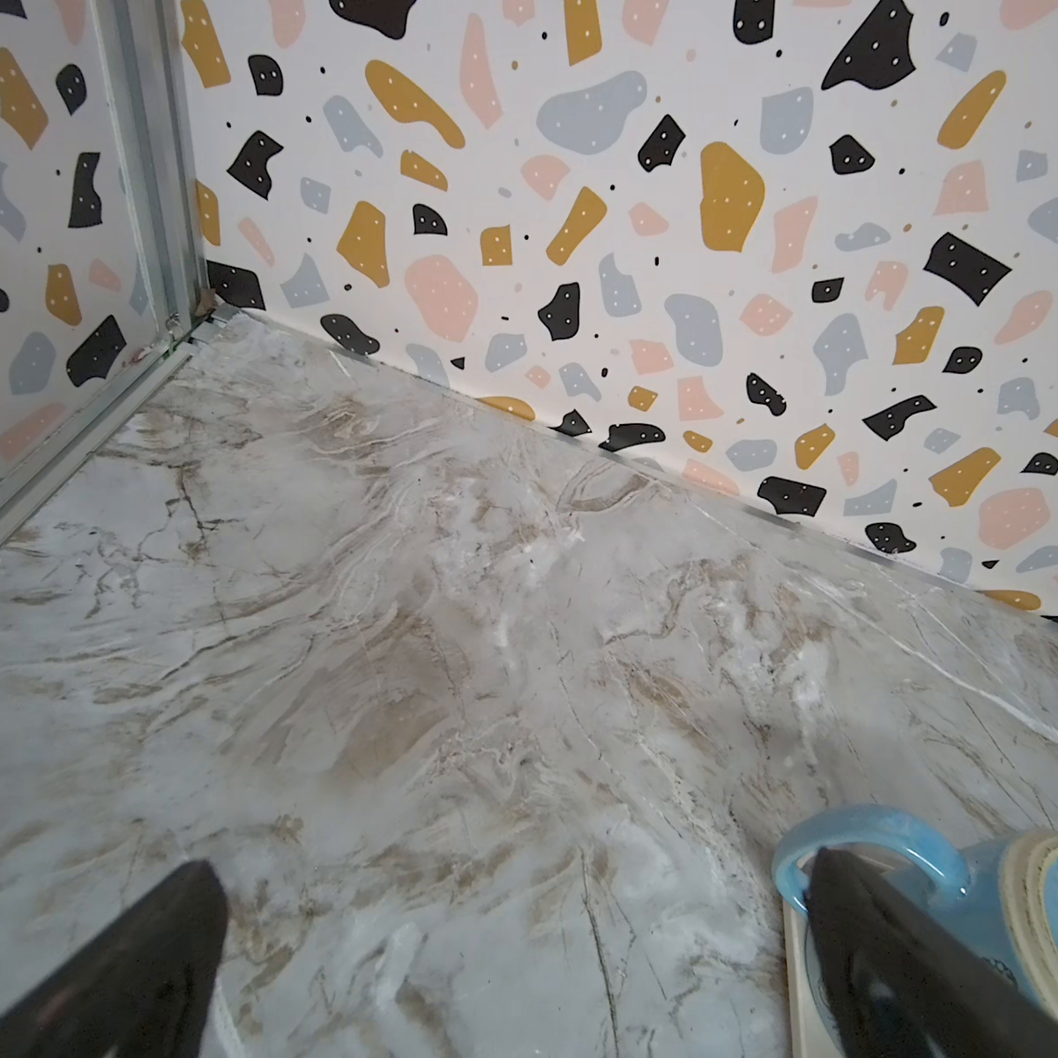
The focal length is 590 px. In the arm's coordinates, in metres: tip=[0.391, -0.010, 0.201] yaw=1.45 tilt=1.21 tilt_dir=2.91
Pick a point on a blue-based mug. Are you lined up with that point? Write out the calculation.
Blue-based mug: pixel (1055, 916)
Spot straight below the gripper: (385, 1019)
Offset right in the picture ≈ 0.220 m
Offset up in the picture ≈ 0.023 m
Picture right, in the arm's axes = (cos(yaw), sin(yaw)) = (cos(1.45), sin(1.45)) = (0.121, 0.993)
Picture up, in the arm's axes = (-sin(yaw), cos(yaw)) = (-0.993, 0.121)
Move = offset right × picture right + offset up × picture up = 0.220 × (0.121, 0.993) + 0.023 × (-0.993, 0.121) = (0.004, 0.221) m
Goal = tip + move = (0.391, -0.010) + (0.004, 0.221) = (0.395, 0.211) m
Length of the move = √(0.004² + 0.221²) = 0.221 m
Lined up (within 0.02 m)? 0.221 ≥ 0.02, so no
